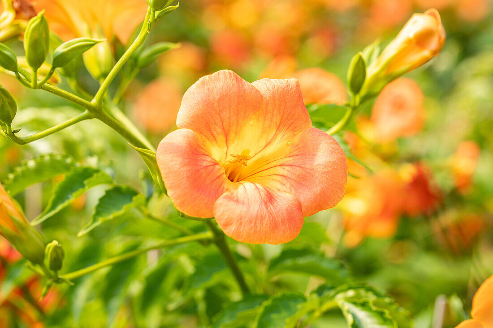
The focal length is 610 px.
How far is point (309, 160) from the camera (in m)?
0.209
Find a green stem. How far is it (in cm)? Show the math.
Position in the image: (136, 253)
Endpoints: (60, 277), (209, 232)
Size in pixels = sqrt((209 - 60)^2 + (277 - 232)^2) = 156 px
Real size: about 6.1 cm
Distance from the camera = focal length * real size / size in pixels = 610 * 6.1 / 156 = 23.9 cm
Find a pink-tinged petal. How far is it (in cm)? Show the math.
Position in the image: (306, 171)
Endpoints: (241, 176), (347, 172)
Size in pixels = sqrt((347 - 241)^2 + (176 - 172)^2) = 106 px
Real size: about 3.6 cm
Distance from the camera = focal length * real size / size in pixels = 610 * 3.6 / 106 = 20.7 cm
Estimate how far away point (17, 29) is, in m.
0.245
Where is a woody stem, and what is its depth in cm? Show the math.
Position in the image: (227, 256)
Endpoints: (209, 220), (247, 293)
Size in pixels = sqrt((247 - 209)^2 + (293 - 220)^2) = 82 px
Real size: about 3.3 cm
Distance from the camera = focal length * real size / size in pixels = 610 * 3.3 / 82 = 24.5 cm
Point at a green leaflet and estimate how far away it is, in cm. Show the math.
Position in the image: (309, 265)
Endpoints: (273, 259), (348, 273)
Size in pixels = sqrt((348 - 273)^2 + (273 - 259)^2) = 76 px
Real size: about 3.3 cm
Distance from the camera = focal length * real size / size in pixels = 610 * 3.3 / 76 = 26.5 cm
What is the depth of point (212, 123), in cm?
20.6
